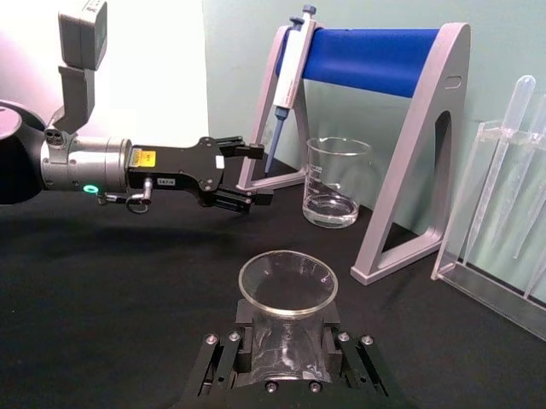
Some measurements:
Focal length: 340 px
Does the camera see the spot at x=308, y=362 at a greater distance than the spot at x=217, y=47?
=> no
Does the camera see the spot at x=504, y=336 at a greater distance than the spot at x=175, y=131?
=> no
Does the camera see the spot at x=383, y=380 at a greater distance than the spot at x=67, y=359?
=> no
Estimate how far from the lens the spot at x=33, y=328 is. (in inches)
=> ~12.1 inches
Checking: how far is the spot at x=383, y=380 from the spot at x=175, y=131, in inches?
=> ~41.2 inches
